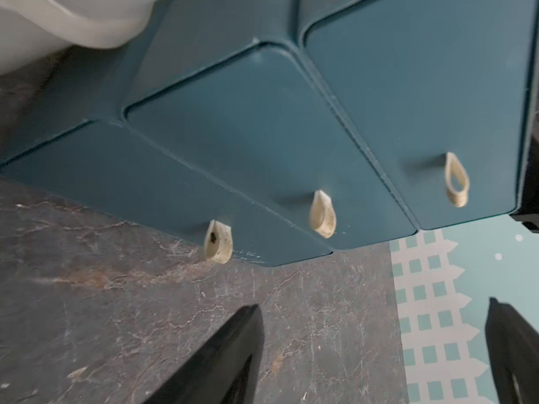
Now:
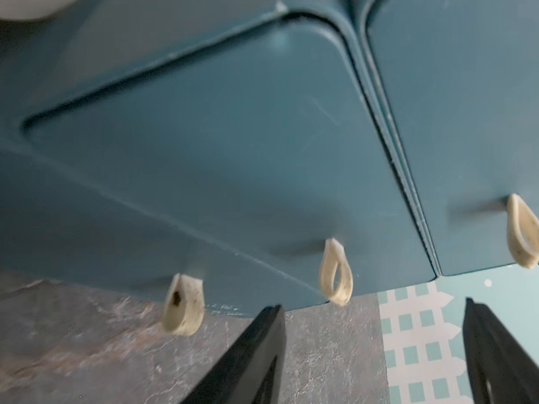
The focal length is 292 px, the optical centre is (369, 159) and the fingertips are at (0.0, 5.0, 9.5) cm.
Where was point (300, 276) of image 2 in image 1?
[300, 224]
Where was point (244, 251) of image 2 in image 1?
[257, 200]
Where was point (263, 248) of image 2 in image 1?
[271, 198]
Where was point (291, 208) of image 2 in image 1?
[283, 165]
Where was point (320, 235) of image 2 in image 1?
[310, 188]
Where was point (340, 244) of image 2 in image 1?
[326, 194]
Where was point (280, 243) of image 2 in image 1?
[282, 194]
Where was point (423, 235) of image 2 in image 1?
[389, 188]
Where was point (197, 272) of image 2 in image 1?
[227, 220]
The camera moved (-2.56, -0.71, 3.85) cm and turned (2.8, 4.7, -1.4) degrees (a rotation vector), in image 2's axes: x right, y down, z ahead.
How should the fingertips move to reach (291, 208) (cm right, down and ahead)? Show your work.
Match in image 1: (283, 165)
Lens distortion: small
Without the rotation = (283, 165) rotated by (-2.8, -4.7, 1.4) degrees = (256, 177)
Disparity in x = 256 - 291 = -35 px
Pixels from centre = 256 - 369 = -113 px
Depth = (focal length × move right - pixels from centre × move ahead) / disparity = (292 × (-2.56) - (-113) × 3.85) / (-35) = (-747.52 - (-435.05)) / (-35) = -312.47 / (-35) = 8.9 cm
Right of the camera = (x - centre x) × depth / focal length = (291 - 369) × 8.9 / 292 = -2.4 cm
Down from the camera = (y - centre y) × depth / focal length = (208 - 159) × 8.9 / 292 = 1.5 cm
From the fingertips = (right, down, depth) - fingertips = (-2.4, 1.5, 8.9) - (0.0, 5.0, 9.5) = (-2.4, -3.5, -0.6) cm
Would closing now pinch that exact spot? no
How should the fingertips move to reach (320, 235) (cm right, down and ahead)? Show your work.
Match in image 1: (310, 188)
Lens distortion: small
Without the rotation = (310, 188) rotated by (-2.8, -4.7, 1.4) degrees = (283, 201)
Disparity in x = 283 - 320 = -37 px
Pixels from centre = 283 - 369 = -86 px
Depth = (focal length × move right - pixels from centre × move ahead) / disparity = (292 × (-2.56) - (-86) × 3.85) / (-37) = (-747.52 - (-331.1)) / (-37) = -416.42 / (-37) = 11.3 cm
Right of the camera = (x - centre x) × depth / focal length = (320 - 369) × 11.3 / 292 = -1.9 cm
Down from the camera = (y - centre y) × depth / focal length = (235 - 159) × 11.3 / 292 = 2.9 cm
From the fingertips = (right, down, depth) - fingertips = (-1.9, 2.9, 11.3) - (0.0, 5.0, 9.5) = (-1.9, -2.1, 1.8) cm
Would closing now pinch that exact spot? no
